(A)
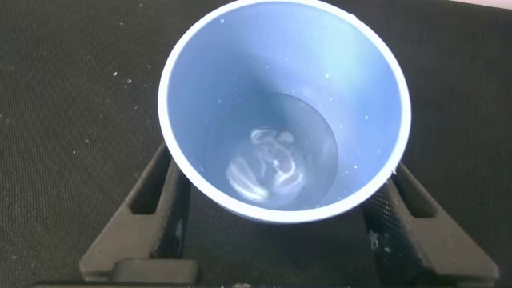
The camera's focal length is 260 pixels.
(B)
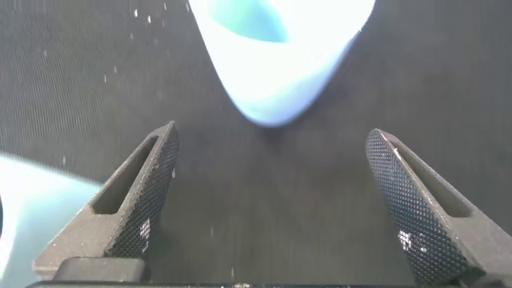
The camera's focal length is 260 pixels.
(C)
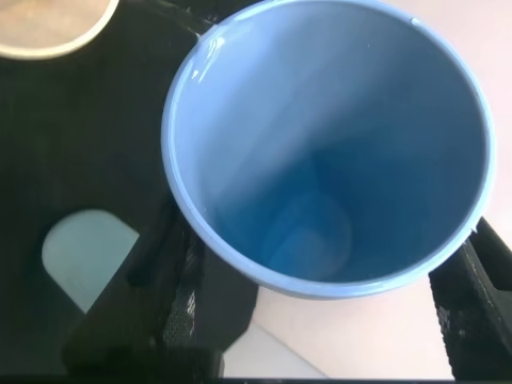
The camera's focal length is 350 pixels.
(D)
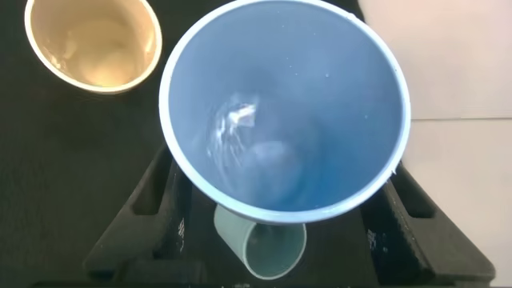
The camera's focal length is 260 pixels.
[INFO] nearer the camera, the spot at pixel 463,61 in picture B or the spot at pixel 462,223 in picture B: the spot at pixel 462,223 in picture B
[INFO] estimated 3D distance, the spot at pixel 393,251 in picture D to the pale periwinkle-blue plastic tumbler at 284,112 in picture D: 7.9 cm
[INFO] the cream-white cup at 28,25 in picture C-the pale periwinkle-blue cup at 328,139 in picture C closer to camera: the pale periwinkle-blue cup
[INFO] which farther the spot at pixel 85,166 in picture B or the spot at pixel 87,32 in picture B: the spot at pixel 87,32 in picture B
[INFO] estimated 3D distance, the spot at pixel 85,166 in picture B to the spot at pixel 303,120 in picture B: 16.4 cm
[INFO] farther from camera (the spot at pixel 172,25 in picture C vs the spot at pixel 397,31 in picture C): the spot at pixel 172,25 in picture C
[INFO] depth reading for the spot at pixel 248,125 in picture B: 19.7 cm
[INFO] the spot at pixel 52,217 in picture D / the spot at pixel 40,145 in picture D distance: 7.0 cm
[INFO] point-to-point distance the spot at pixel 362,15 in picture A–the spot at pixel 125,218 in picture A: 24.5 cm
